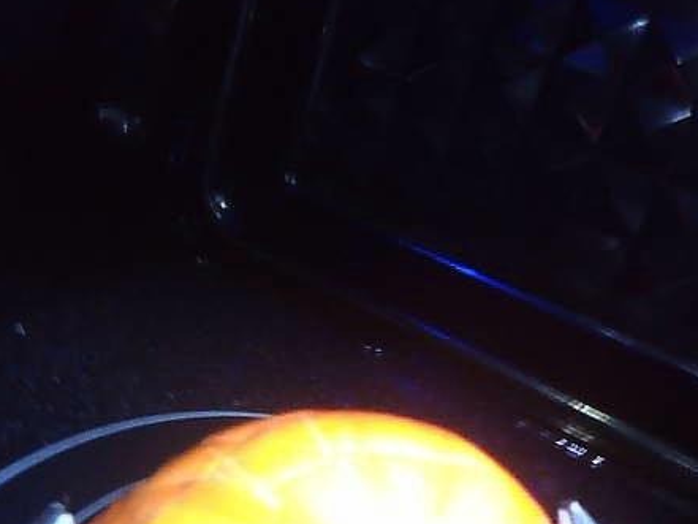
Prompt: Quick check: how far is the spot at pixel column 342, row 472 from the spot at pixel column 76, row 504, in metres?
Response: 0.104 m

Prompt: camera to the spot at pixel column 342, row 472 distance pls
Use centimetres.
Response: 9.5 cm

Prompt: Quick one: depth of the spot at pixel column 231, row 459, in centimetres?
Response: 9.8 cm

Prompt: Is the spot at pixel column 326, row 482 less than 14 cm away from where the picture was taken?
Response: yes

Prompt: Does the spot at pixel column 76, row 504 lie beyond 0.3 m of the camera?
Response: no

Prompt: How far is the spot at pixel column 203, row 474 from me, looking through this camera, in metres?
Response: 0.097 m

